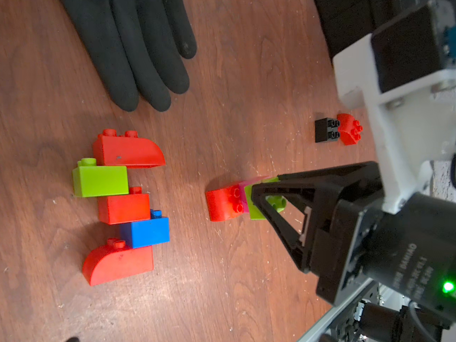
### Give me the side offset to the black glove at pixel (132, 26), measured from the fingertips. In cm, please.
left by 5.1

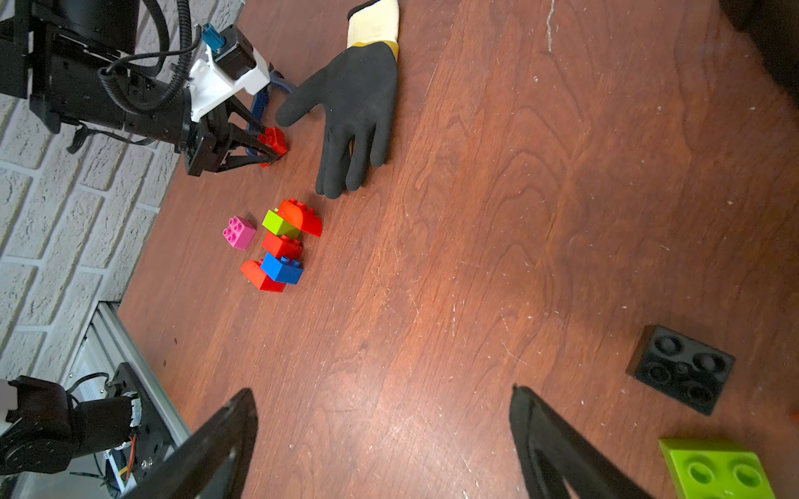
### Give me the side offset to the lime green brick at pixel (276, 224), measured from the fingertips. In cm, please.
left by 12.8

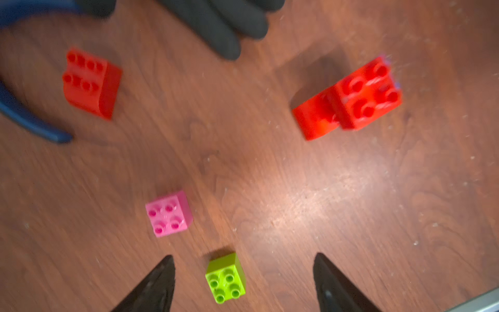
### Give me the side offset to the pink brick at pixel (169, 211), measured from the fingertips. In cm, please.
left by 7.0

